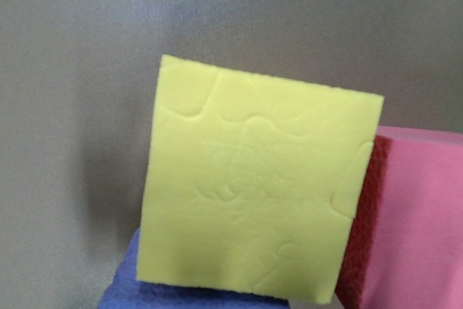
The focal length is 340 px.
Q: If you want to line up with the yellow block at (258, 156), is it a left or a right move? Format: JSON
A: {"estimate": "right"}
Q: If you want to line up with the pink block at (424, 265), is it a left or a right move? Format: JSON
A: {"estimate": "right"}
